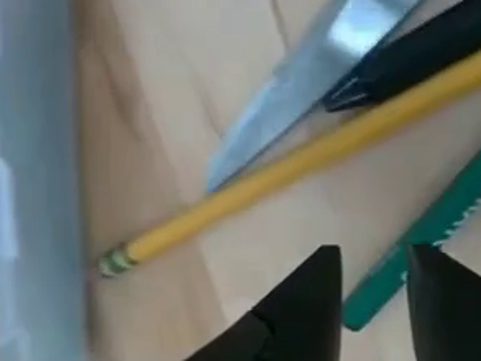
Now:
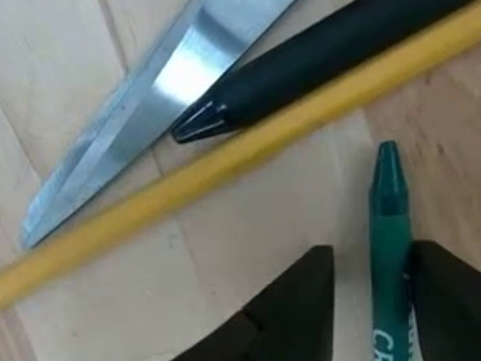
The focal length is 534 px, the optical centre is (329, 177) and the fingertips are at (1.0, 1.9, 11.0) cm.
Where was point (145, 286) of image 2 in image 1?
[292, 225]
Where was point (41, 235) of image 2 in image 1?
[218, 183]
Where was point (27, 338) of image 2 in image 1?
[205, 265]
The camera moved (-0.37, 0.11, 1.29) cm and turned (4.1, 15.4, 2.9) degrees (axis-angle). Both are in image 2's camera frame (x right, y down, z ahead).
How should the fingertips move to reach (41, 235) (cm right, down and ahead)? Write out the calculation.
In image 1: (218, 183)
Lens distortion: small, but there's too little parallax to triangulate reliably
Depth by eye: about 9.2 cm
Right of the camera = (x - centre x) * depth / focal length = (41 - 329) * 9.2 / 534 = -5.0 cm
Down from the camera = (y - centre y) * depth / focal length = (235 - 177) * 9.2 / 534 = 1.0 cm
From the fingertips = (right, down, depth) - fingertips = (-5.0, 1.0, 9.2) - (1.0, 1.9, 11.0) = (-6.0, -0.9, -1.8) cm
Between the fingers? no
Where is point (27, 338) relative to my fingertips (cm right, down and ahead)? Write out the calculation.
In image 1: (205, 265)
Lens distortion: small, but there's too little parallax to triangulate reliably
Depth by eye: about 9.8 cm
Right of the camera = (x - centre x) * depth / focal length = (27 - 329) * 9.8 / 534 = -5.5 cm
Down from the camera = (y - centre y) * depth / focal length = (338 - 177) * 9.8 / 534 = 3.0 cm
From the fingertips = (right, down, depth) - fingertips = (-5.5, 3.0, 9.8) - (1.0, 1.9, 11.0) = (-6.5, 1.1, -1.2) cm
Between the fingers? no
